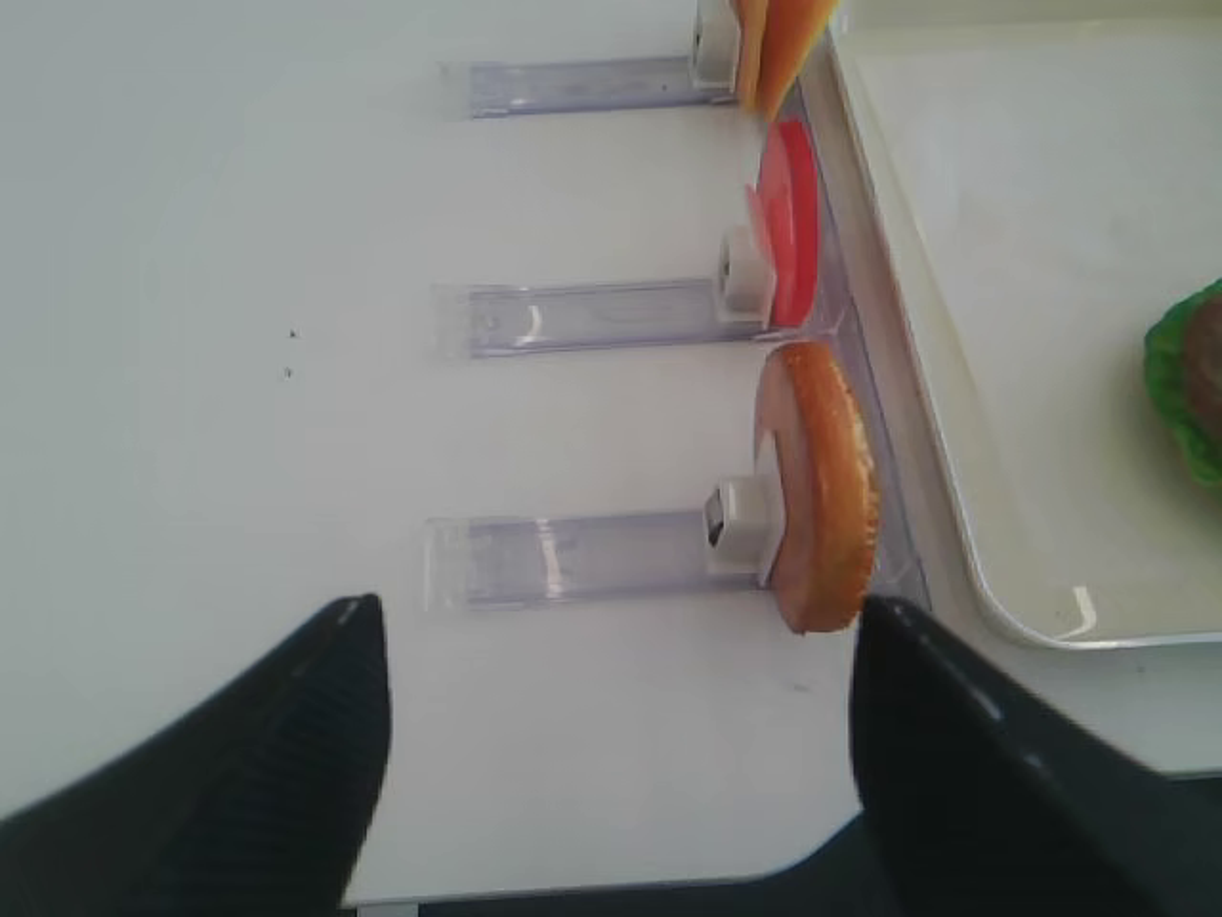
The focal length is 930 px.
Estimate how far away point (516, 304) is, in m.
0.42
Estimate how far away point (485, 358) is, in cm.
40.1
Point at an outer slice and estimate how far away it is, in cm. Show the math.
Location: (804, 400)
Endpoints: (803, 342), (833, 629)
Size in the image = √((833 - 803)² + (629 - 342)²) = 289 px
Actual size ≈ 9.0 cm
Depth = focal length × actual size / size in the image = 930 × 9.0 / 289 = 29.0 cm
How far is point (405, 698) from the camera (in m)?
0.33
